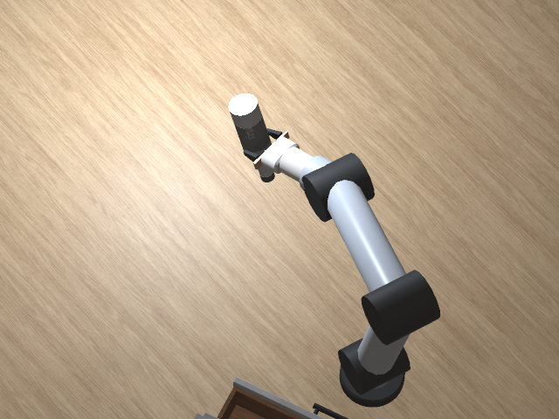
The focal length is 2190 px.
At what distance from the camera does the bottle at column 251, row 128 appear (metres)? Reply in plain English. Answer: The bottle at column 251, row 128 is at a depth of 4.45 m.
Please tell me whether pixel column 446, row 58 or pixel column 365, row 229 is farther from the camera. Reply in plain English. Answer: Between pixel column 446, row 58 and pixel column 365, row 229, the object deeper in the scene is pixel column 446, row 58.
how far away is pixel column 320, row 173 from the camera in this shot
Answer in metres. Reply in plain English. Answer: Pixel column 320, row 173 appears at a camera distance of 4.36 m.
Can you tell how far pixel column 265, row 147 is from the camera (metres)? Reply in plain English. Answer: Measured from the camera, pixel column 265, row 147 is 4.51 m away.
